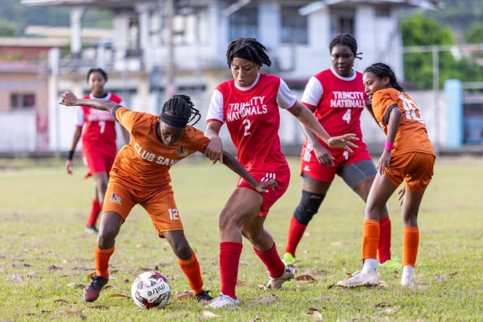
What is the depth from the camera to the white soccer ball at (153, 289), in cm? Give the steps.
Edge pixels: (130, 289), (171, 289)
Real size across the view ≈ 30.3 cm
Apparent size = 171 - 130 = 41 px
Focal length ≈ 1430 px
Distance from the camera = focal length · real size / apparent size = 1430 · 30.3 / 41 = 1056.8 cm
